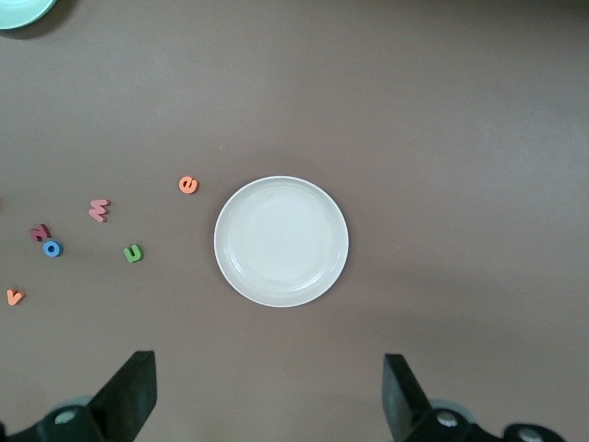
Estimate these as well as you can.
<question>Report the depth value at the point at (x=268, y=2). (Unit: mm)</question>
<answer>544</answer>
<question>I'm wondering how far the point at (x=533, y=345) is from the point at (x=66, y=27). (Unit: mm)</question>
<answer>861</answer>
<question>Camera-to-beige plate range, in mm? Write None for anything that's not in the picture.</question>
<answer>591</answer>
